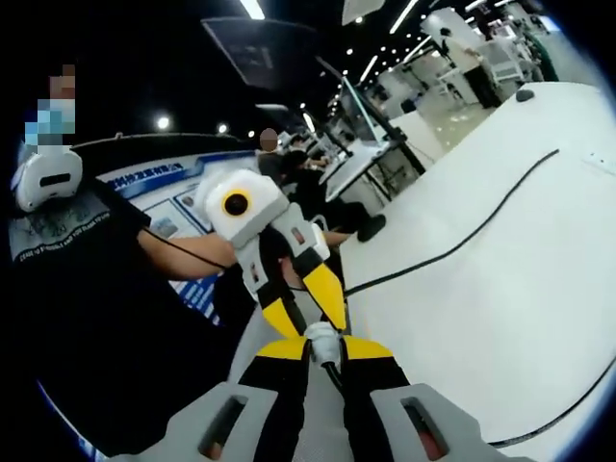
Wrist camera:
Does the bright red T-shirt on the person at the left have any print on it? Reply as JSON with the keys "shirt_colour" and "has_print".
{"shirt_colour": "black, not red", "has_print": true}
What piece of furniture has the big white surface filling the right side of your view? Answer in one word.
Table
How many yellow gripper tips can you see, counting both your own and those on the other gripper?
Four yellow tips
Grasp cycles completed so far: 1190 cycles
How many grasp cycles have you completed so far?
I have completed 1190 grasp cycles so far.
For this image, determine the depth of the spot at <324, 339>. Answer in a sentence.
The camera is separated from the spot at <324, 339> by 10.9 centimetres.
How far is the surface at <397, 97> from me, looking through this camera? Answer in a sentence.
The camera depth at the surface at <397, 97> is 407.9 centimetres.
